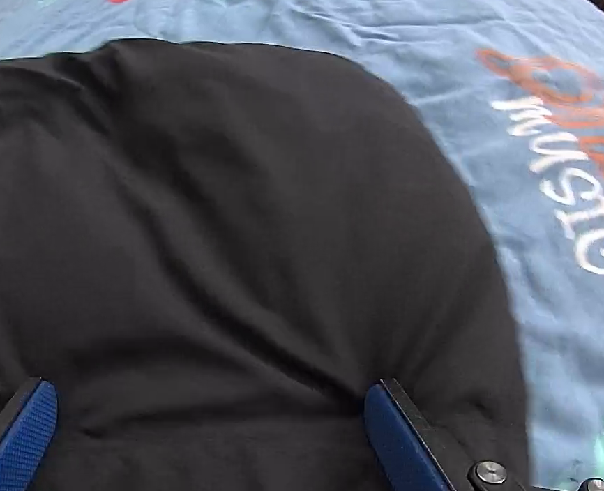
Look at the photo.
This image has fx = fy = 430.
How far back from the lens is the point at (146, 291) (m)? 0.107 meters
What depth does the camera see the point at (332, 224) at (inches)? 4.8 inches
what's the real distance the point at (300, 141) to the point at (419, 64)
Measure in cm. 22.9 centimeters
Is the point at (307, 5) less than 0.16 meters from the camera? no
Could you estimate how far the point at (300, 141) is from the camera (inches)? 5.3 inches
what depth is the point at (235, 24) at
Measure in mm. 399 millimeters
